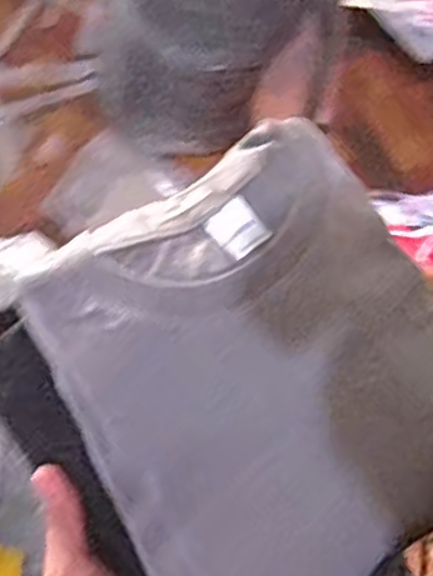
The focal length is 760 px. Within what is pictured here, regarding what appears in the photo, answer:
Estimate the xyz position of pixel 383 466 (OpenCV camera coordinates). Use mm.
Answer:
(100, 104, 458)

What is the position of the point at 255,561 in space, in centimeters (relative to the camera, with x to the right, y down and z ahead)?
(2.3, 14.6, 43.4)

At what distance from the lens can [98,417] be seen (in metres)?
0.424

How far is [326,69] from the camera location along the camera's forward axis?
1.427 meters

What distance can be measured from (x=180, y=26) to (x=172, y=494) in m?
0.813

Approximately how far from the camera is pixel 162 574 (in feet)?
1.433

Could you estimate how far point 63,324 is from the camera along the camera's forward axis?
1.429 feet

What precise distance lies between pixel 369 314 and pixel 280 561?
14.5cm

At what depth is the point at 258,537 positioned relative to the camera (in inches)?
17.05

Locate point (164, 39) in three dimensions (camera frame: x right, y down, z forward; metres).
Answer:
(-0.077, -0.370, 1.101)

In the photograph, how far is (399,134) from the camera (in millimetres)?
1465

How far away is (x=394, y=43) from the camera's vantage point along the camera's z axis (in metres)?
1.321

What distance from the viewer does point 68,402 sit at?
433 millimetres

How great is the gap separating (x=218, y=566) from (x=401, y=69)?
114.4cm

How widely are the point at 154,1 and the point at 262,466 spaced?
2.607ft

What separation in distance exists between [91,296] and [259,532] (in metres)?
0.157

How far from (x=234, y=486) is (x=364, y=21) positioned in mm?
1103

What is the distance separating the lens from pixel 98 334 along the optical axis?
0.427 meters
